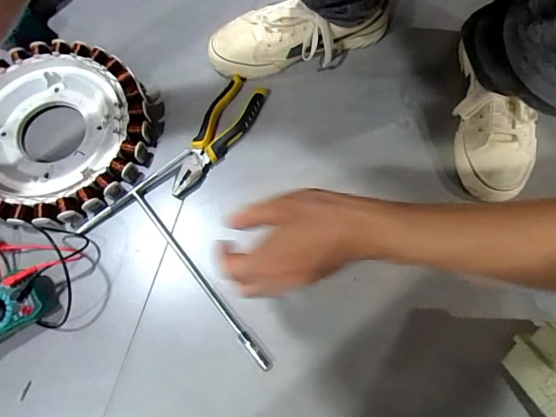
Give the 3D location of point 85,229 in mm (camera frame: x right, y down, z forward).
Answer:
(-235, 26, 461)

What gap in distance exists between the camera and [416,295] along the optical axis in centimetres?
46.8

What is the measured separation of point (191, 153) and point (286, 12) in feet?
0.749

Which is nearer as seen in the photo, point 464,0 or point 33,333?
point 33,333

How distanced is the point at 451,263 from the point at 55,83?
51.5 cm

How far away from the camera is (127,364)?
43.0 centimetres

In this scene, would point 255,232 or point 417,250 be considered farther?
point 255,232

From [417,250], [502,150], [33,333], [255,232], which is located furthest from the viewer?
[502,150]

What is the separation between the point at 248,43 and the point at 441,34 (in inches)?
11.30

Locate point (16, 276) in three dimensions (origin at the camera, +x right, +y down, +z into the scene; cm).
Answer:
(-27.7, 7.3, 39.7)

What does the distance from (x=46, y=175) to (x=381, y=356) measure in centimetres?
45.4

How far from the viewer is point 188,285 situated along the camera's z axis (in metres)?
0.459

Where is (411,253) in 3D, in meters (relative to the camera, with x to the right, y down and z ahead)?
(0.084, 0.028, 0.241)

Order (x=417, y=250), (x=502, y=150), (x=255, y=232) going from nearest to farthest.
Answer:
(x=417, y=250) < (x=255, y=232) < (x=502, y=150)

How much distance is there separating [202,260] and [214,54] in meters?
0.271

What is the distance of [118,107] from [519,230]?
0.451 metres

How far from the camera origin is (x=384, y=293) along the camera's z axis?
1.536ft

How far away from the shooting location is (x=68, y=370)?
42.3cm

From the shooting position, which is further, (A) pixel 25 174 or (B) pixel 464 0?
(B) pixel 464 0

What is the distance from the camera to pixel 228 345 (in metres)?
0.441

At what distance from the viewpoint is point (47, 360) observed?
42.2 centimetres

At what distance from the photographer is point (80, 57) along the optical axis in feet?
1.587

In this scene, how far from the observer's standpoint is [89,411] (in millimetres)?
410
